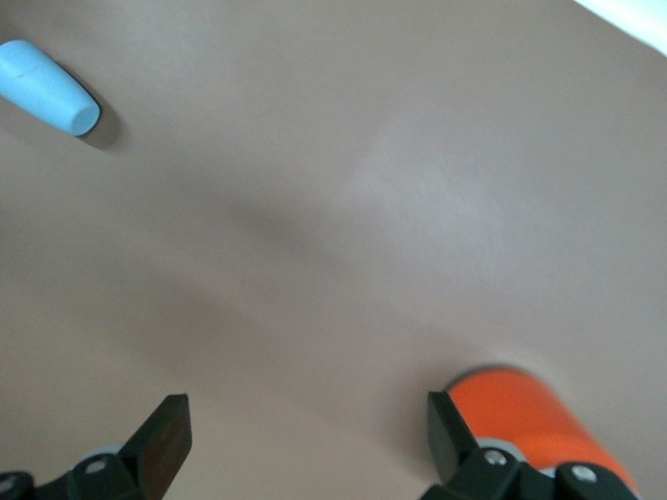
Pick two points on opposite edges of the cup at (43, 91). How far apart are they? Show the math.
Real size ~ 6.8 cm
Endpoints: (28, 112), (61, 67)
Size in the image = sqrt((61 - 28)**2 + (112 - 67)**2) = 56 px
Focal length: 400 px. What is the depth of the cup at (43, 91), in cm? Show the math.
Distance = focal length * real size / size in the image = 400 * 6.8 / 56 = 48.6 cm
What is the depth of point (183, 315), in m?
0.575
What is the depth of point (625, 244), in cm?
51.4
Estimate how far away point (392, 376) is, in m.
0.564
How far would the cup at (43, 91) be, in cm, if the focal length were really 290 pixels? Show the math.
Distance = focal length * real size / size in the image = 290 * 6.8 / 56 = 35.2 cm
